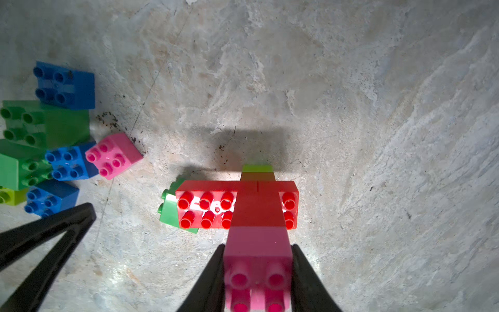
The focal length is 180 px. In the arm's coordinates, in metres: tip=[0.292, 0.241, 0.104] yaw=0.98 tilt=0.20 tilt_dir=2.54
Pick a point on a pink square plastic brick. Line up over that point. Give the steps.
Pink square plastic brick: pixel (256, 269)
Going straight down, the gripper lands at: (255, 254)
Offset right in the image ≈ 0.001 m
Offset up in the image ≈ 0.006 m, ignoring height (the point only appears below the landing spot because of the viewpoint)
Image right, in the arm's axes = (cos(yaw), sin(yaw)) = (cos(0.98), sin(0.98)) = (0.557, 0.830)
Image up, in the arm's axes = (-sin(yaw), cos(yaw)) = (-0.830, 0.557)
Move = offset right · image right + offset up · image up = 0.001 · (0.557, 0.830) + 0.006 · (-0.830, 0.557) = (-0.004, 0.004) m
Goal = tip + move = (0.292, 0.241) + (-0.004, 0.004) = (0.288, 0.245) m
Distance to move = √((-0.004)² + 0.004²) = 0.006 m
Lined up before the move (within 0.02 m)? 0.006 < 0.02, so yes
